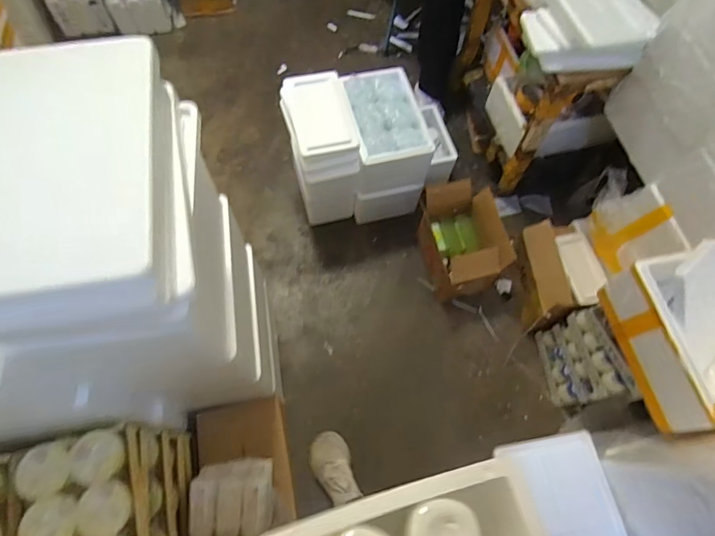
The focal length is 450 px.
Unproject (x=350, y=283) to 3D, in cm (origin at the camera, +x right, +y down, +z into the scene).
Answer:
(-2.3, 5.2, 151.0)

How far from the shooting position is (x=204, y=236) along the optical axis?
814mm

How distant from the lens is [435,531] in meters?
0.446

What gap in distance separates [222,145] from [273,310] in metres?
0.688

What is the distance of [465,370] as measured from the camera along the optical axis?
4.604 feet

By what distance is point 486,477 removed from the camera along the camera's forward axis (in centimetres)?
46.9

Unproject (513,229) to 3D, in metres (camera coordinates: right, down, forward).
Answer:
(0.546, -0.136, 1.578)

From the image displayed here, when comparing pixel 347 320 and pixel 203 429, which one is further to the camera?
pixel 347 320

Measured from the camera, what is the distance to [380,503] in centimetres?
46.0

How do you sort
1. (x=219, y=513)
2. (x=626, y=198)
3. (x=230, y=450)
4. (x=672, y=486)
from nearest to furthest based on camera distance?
(x=672, y=486)
(x=219, y=513)
(x=230, y=450)
(x=626, y=198)

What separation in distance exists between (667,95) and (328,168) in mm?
837

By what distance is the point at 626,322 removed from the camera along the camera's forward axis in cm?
100.2

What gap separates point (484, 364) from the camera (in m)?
1.398

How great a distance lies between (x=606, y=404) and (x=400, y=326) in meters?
0.646

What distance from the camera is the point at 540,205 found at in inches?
63.00

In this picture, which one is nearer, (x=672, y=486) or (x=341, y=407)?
(x=672, y=486)

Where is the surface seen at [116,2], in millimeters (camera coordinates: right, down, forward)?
(-930, -1026, 1740)

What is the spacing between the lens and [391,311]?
4.853 feet

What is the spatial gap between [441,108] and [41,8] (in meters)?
1.585

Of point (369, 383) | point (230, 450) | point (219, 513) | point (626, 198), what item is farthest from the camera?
point (369, 383)

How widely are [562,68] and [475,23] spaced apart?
1.845 feet

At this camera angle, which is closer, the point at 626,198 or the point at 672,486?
the point at 672,486

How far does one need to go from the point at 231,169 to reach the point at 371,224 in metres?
0.556
